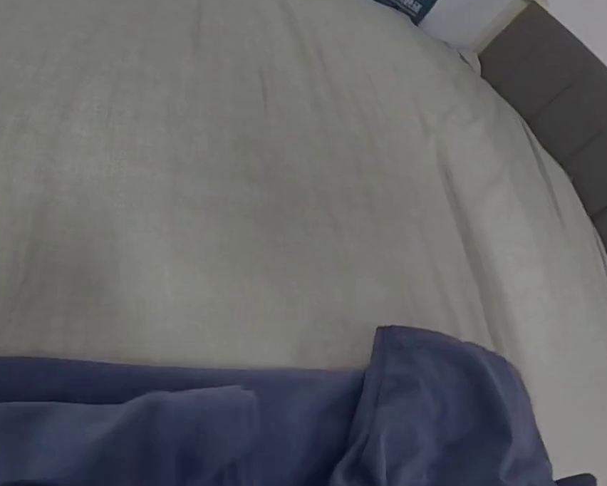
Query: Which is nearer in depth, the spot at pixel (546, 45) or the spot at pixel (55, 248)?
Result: the spot at pixel (55, 248)
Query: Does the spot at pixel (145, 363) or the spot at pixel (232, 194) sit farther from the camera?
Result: the spot at pixel (232, 194)
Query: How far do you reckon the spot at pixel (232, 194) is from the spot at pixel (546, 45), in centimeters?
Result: 109 centimetres
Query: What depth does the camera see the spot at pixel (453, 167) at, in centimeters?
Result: 48 centimetres
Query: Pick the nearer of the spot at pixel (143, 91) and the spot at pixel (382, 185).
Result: the spot at pixel (143, 91)
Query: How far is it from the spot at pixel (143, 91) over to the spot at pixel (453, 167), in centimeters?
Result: 37 centimetres
